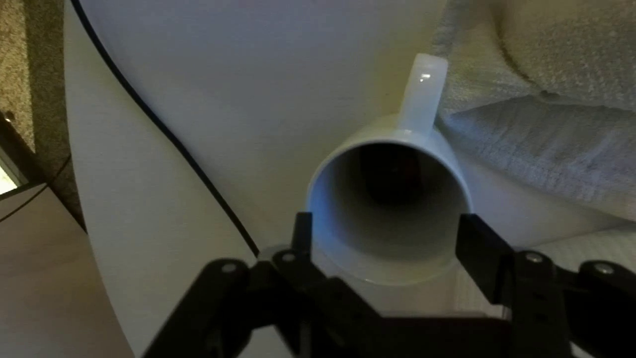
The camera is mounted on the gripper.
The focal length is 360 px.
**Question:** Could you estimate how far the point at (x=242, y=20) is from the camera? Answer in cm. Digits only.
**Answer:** 27.4

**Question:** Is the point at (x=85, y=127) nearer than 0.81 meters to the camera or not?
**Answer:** yes

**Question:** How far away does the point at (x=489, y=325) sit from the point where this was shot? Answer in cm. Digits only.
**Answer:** 9.3

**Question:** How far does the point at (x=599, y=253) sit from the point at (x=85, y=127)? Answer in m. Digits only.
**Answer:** 0.449

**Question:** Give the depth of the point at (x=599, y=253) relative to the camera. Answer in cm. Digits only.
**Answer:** 24.0

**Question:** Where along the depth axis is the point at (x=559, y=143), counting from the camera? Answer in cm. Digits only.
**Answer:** 23.9

